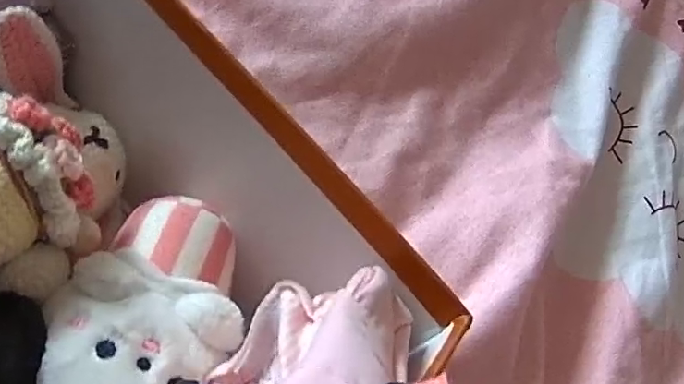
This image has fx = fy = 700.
(1) If the pink-striped hat were shoved to the left across the picture, would it head toward the middle or the edge?
(a) the middle
(b) the edge
Solution: (b)
(2) If this photo were rotated 90 degrees clockwise, would the pink-striped hat end up nearer the top or bottom?
(a) bottom
(b) top
Solution: (b)
